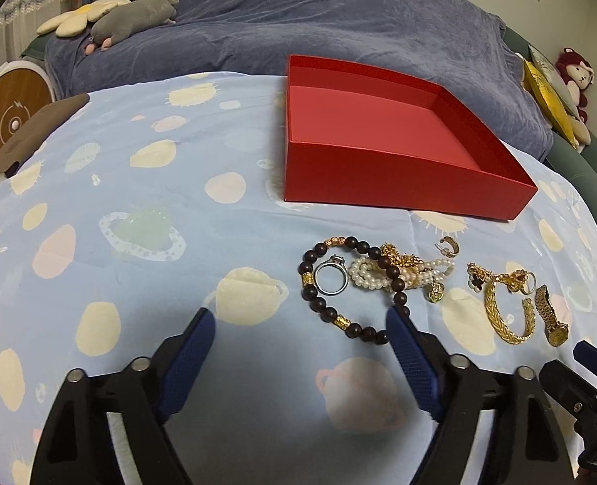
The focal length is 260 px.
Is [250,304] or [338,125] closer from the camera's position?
[250,304]

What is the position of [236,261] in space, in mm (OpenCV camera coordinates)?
(-36, 11, 146)

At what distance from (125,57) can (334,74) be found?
819mm

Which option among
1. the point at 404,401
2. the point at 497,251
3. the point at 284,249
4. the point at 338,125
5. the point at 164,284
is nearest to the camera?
the point at 404,401

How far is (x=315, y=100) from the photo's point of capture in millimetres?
292

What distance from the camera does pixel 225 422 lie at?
9.4 centimetres

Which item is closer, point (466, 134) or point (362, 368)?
point (362, 368)

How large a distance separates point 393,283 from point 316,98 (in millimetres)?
263

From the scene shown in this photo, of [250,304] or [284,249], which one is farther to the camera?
[284,249]

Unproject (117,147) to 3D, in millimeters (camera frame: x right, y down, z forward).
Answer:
(-184, -96, 201)

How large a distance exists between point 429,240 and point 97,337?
0.23m

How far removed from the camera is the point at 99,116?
0.796 ft

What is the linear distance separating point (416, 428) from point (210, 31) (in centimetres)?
104.7

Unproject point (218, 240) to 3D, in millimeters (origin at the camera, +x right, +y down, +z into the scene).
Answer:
(-49, -2, 153)

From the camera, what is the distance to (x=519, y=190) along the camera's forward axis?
166 mm

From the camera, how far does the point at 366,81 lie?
1.015 feet

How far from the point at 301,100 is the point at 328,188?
0.18m

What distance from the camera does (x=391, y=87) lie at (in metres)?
0.31

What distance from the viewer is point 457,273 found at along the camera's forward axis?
0.16 metres

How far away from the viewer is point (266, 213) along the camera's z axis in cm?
17.1

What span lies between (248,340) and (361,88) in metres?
0.36

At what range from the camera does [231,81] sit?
306 millimetres

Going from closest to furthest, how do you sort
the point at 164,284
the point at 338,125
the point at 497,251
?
1. the point at 164,284
2. the point at 497,251
3. the point at 338,125
